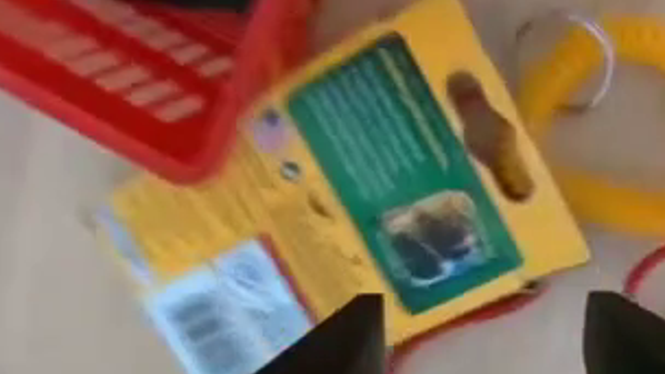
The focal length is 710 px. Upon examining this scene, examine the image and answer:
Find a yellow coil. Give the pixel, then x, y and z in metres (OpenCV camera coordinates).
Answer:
(642, 121), at (0.070, -0.015, 0.154)

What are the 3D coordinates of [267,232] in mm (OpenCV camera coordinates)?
(-16, 12, 181)

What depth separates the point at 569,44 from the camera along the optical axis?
15.3 cm

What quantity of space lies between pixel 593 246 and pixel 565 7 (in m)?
0.06

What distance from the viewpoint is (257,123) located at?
175mm

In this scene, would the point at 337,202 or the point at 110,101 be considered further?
the point at 337,202

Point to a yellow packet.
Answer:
[346, 197]

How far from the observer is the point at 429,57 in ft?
0.52

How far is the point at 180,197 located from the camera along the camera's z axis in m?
0.19

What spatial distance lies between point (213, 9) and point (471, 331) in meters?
0.10

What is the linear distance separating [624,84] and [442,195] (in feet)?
0.16

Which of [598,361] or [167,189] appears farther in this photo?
[167,189]

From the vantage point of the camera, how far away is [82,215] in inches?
8.44

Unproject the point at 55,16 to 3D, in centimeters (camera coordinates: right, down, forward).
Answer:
(-6.0, -3.8, 16.4)

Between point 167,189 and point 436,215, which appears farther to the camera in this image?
point 167,189

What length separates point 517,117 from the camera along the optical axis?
15.4 cm

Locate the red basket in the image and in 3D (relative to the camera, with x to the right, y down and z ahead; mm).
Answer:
(40, 1), at (-65, -42, 168)

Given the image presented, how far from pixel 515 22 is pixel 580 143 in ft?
0.10

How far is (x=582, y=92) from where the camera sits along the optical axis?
0.16m

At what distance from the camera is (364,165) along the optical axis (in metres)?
0.17
